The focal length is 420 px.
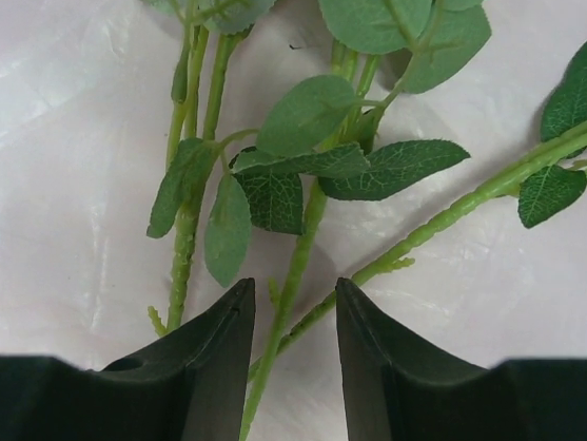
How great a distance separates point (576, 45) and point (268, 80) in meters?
0.110

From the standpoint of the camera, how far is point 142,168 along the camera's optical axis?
152 millimetres

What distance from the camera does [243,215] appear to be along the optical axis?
118 millimetres

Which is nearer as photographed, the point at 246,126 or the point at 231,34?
the point at 231,34

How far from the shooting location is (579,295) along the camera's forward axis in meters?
0.161

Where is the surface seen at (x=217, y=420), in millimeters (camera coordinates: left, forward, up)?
(15, 82, -40)

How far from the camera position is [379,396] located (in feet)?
0.219

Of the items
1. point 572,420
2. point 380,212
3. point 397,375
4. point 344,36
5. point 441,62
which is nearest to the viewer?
point 572,420

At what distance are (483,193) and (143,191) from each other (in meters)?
0.122

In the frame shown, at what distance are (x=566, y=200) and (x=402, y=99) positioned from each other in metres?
0.065

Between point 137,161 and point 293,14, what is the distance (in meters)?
0.075

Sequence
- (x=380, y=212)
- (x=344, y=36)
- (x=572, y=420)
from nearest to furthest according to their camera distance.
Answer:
(x=572, y=420) → (x=344, y=36) → (x=380, y=212)

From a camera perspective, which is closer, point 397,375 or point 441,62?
point 397,375

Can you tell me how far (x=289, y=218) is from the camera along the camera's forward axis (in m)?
0.123

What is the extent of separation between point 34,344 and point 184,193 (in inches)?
3.88

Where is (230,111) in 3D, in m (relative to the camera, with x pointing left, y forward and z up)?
(0.022, 0.148, 0.039)

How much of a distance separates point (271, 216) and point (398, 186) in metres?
0.039

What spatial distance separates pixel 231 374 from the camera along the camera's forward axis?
0.096 m

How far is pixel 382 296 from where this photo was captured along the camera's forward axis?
160 millimetres

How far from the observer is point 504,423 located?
3.4 centimetres

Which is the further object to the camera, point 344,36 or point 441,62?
point 441,62

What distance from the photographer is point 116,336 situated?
16.3 cm

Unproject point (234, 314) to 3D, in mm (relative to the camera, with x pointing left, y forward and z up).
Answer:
(15, 105, -24)
